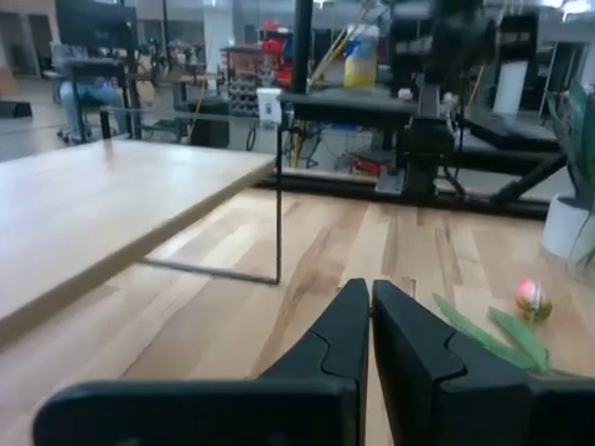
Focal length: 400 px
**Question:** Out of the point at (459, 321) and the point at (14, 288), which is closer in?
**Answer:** The point at (14, 288).

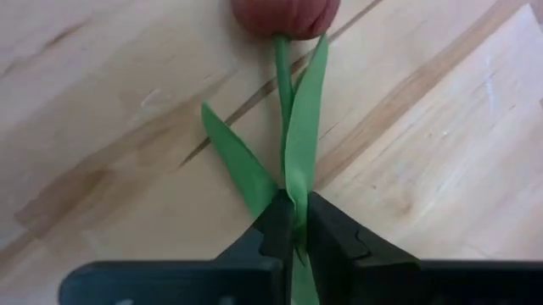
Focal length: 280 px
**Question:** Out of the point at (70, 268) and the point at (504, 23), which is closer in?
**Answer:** The point at (70, 268).

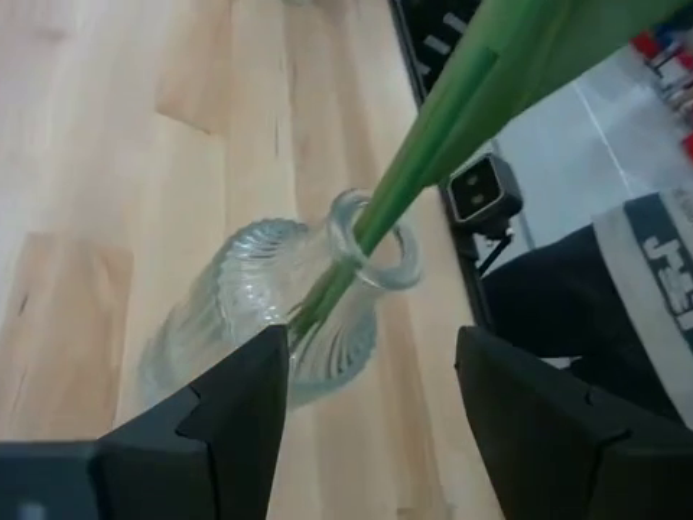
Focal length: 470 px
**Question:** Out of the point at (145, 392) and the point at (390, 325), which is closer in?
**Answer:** The point at (145, 392).

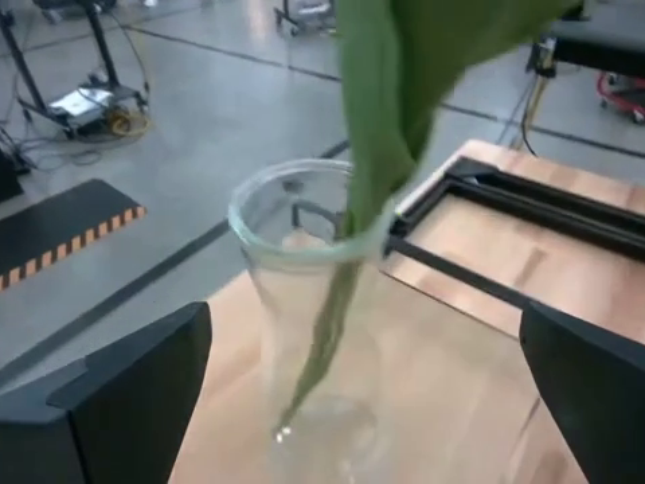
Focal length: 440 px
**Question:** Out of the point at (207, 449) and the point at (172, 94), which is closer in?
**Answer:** The point at (207, 449).

